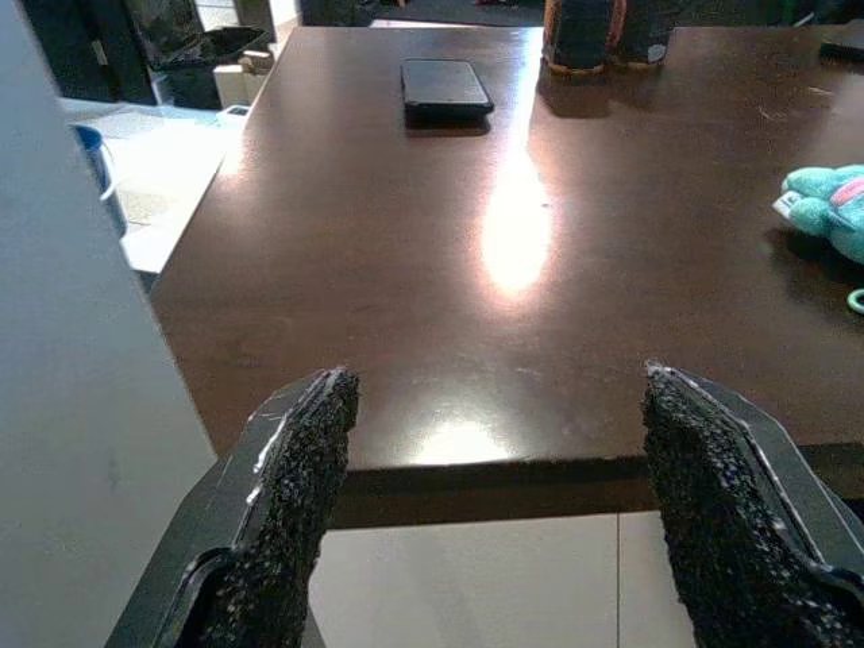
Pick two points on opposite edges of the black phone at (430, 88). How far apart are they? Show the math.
True size ≈ 7.0 cm
Endpoints: (402, 88), (483, 88)
Apparent size = 483 - 402 = 81 px
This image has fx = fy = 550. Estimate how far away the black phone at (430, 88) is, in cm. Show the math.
Distance from the camera = focal length × true size / apparent size = 550 × 7.0 / 81 = 47.5 cm
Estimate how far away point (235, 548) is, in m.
0.065
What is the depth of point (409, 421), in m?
0.210
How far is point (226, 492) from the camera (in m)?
0.073
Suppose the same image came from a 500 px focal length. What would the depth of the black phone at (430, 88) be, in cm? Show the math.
Distance from the camera = focal length × true size / apparent size = 500 × 7.0 / 81 = 43.2 cm
